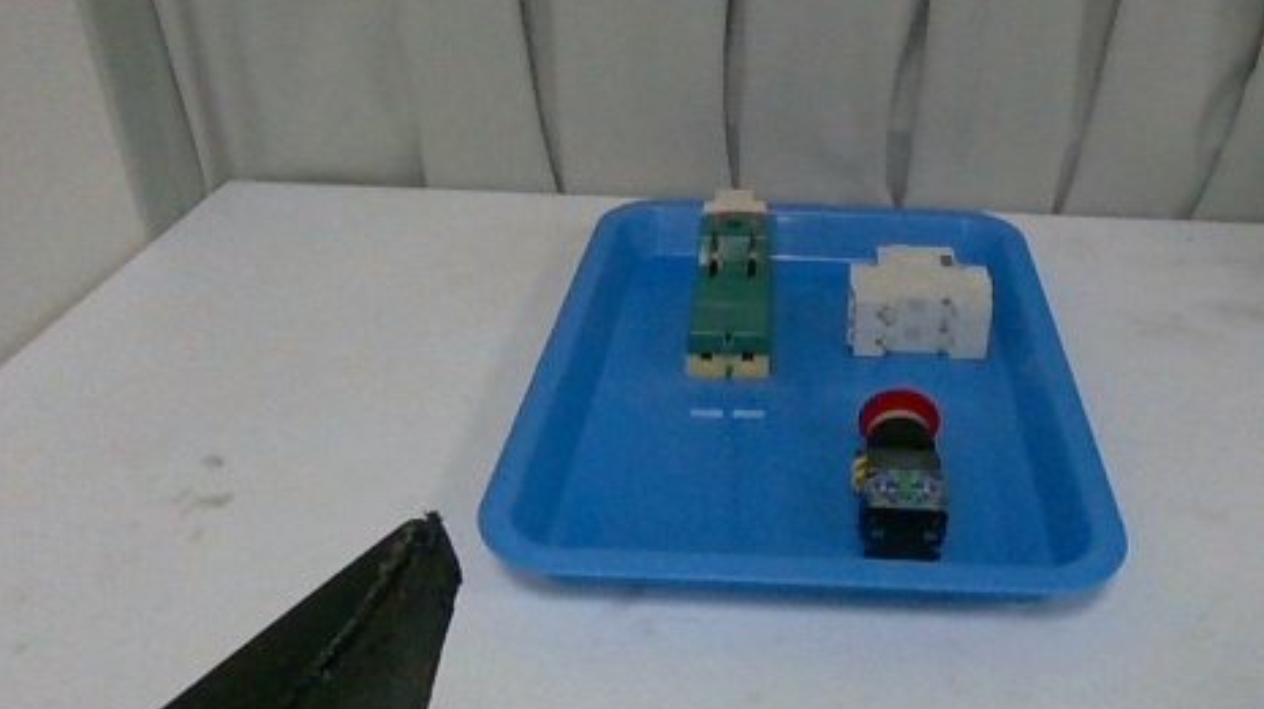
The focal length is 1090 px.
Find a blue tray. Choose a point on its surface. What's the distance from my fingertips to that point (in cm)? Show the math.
Where the fingertips would meet: at (872, 530), depth ≈ 10.2 cm
Blue tray: at (648, 474), depth ≈ 50.9 cm
Ahead = object depth - fingertip depth = 50.9 - 10.2 = 40.7 cm
Right of the fingertips ≈ -6.9 cm
Down from the fingertips ≈ 5.9 cm
Distance = √(ahead² + right² + down²) = √(40.7² + (-6.9)² + 5.9²) = 41.7 cm
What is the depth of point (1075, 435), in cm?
49.0
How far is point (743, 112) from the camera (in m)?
0.71
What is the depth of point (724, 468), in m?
0.51
